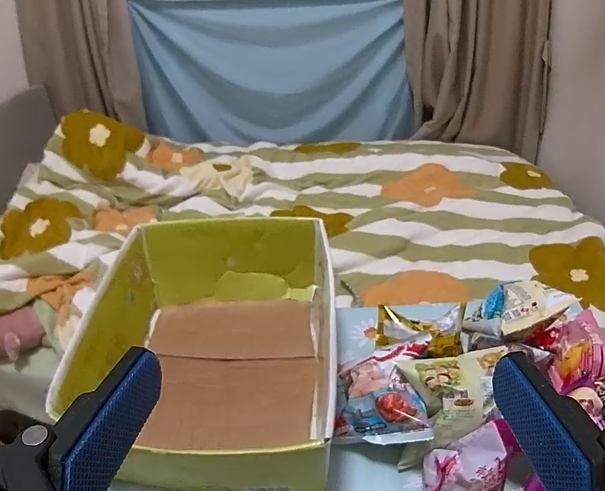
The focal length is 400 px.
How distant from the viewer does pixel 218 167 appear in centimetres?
122.5

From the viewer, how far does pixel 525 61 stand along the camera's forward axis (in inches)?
50.03

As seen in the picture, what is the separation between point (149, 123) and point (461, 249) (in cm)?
141.0

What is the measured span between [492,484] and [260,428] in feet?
0.791

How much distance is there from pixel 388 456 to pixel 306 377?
13.2cm

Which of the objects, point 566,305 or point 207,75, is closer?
point 566,305

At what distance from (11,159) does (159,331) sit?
1144mm

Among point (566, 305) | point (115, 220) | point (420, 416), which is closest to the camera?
point (420, 416)

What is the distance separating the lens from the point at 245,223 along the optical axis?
0.507 metres

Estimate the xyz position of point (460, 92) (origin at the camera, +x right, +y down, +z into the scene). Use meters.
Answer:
(0.583, -0.575, 1.319)

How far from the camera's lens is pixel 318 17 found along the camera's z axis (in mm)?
1406

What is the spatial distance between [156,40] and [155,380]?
5.581 feet

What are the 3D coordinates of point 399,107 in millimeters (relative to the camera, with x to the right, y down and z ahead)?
(418, -602, 1617)

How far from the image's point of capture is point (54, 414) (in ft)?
0.898

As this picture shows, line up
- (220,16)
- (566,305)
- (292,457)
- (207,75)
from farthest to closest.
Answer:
(207,75), (220,16), (566,305), (292,457)

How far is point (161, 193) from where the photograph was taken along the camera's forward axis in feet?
3.773

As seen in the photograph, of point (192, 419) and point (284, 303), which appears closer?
point (192, 419)

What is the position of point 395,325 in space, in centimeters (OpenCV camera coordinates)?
(10.4, 9.0, 42.8)

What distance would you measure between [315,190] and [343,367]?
2.573ft

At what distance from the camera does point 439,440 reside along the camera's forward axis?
318 millimetres

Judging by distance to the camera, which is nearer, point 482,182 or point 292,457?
point 292,457

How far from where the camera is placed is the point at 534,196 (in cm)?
106.5

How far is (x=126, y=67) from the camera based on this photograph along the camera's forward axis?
1.337 m
